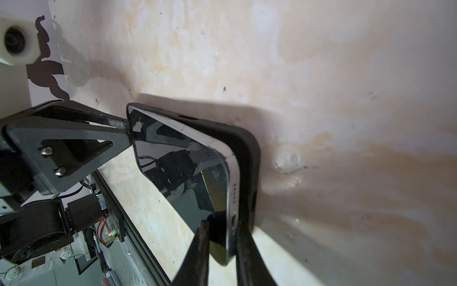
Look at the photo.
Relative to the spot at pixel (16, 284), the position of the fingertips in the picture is higher.
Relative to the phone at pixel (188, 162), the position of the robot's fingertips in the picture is lower.
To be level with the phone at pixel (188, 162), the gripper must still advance 17 millimetres.
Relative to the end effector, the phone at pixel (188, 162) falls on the left.
